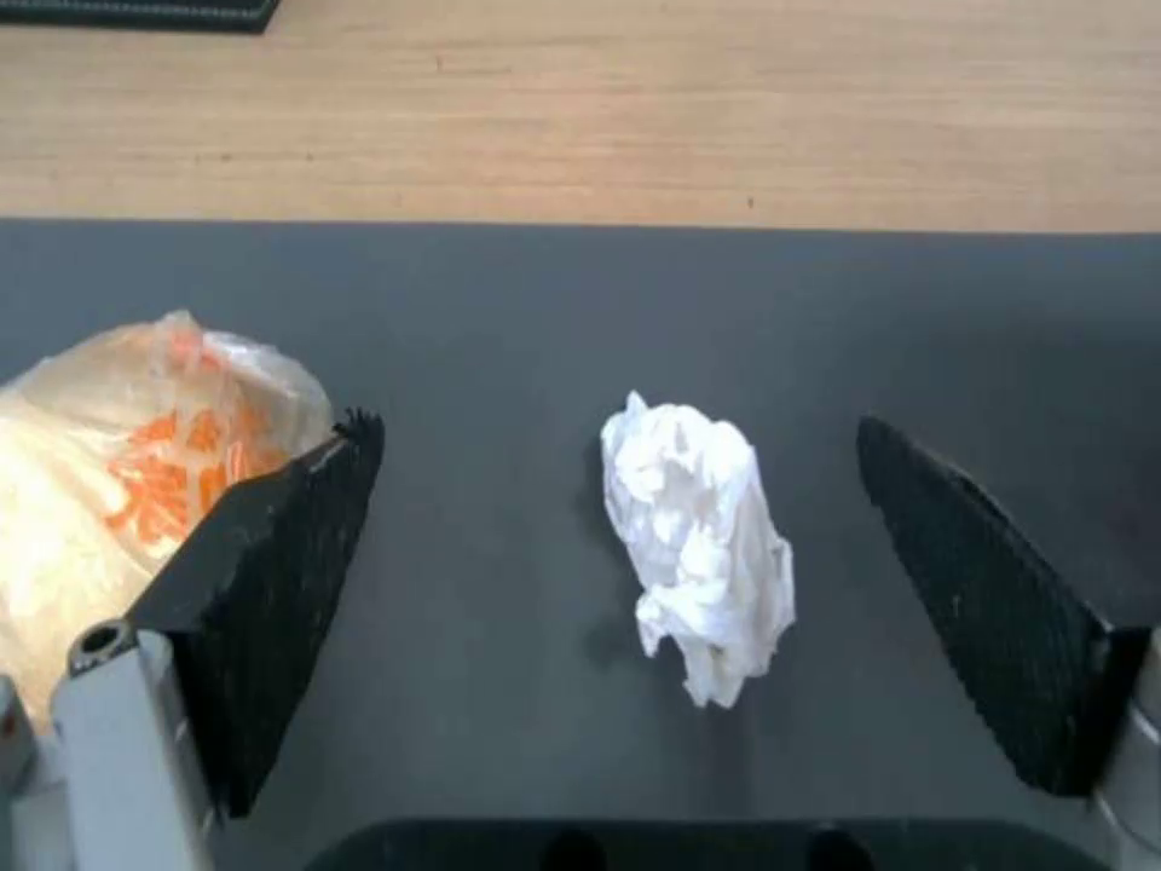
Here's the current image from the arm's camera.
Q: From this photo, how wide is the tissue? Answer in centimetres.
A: 3.6 cm
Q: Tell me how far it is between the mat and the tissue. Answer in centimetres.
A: 11.6 cm
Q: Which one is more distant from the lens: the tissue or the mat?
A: The mat
